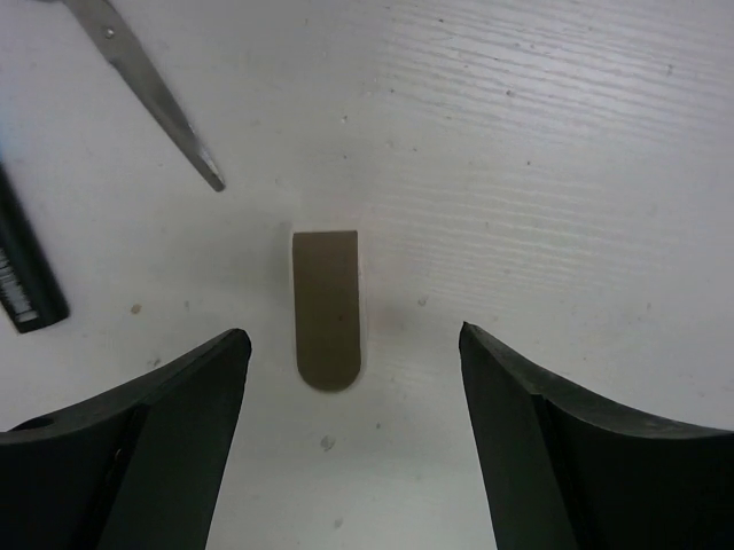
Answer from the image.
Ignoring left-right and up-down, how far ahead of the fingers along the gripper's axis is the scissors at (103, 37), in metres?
0.106 metres from the fingertips.
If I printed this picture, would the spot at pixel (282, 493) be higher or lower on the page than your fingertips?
The spot at pixel (282, 493) is lower in the picture.
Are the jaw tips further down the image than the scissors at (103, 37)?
Yes.
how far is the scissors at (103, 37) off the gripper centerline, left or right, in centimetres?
I'd say 9.9 centimetres left.
